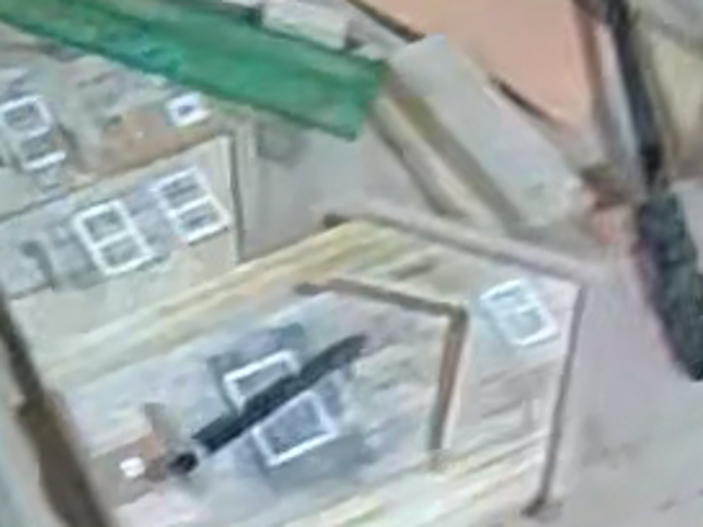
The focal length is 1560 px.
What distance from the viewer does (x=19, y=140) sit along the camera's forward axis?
69.0 centimetres

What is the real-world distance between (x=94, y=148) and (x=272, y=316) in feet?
0.39

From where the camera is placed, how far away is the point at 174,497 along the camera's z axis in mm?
597

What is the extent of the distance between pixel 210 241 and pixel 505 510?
0.553 ft

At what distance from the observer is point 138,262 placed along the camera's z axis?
0.67 meters

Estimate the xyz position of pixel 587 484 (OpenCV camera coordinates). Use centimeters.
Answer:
(9.7, 9.1, 66.9)

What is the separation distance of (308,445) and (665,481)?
0.524 feet

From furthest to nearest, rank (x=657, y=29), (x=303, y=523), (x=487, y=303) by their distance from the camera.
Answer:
(x=657, y=29), (x=487, y=303), (x=303, y=523)

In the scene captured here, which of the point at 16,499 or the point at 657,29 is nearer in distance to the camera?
the point at 16,499

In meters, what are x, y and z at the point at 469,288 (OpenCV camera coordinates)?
(0.051, 0.010, 0.692)

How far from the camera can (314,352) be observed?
0.65 meters

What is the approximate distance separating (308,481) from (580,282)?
168mm

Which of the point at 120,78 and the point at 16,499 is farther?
the point at 120,78

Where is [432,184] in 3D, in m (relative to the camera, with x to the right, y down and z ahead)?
(0.037, -0.036, 0.723)

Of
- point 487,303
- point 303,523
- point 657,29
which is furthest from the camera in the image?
point 657,29

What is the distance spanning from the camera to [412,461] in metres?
0.64

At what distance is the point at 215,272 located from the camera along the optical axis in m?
0.67

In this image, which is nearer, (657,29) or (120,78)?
(120,78)

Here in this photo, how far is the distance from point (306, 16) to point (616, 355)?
0.22 meters

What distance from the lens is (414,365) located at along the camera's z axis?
2.145 ft

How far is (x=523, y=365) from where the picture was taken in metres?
0.68

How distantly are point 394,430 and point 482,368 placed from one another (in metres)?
0.05

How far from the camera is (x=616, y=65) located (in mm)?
788
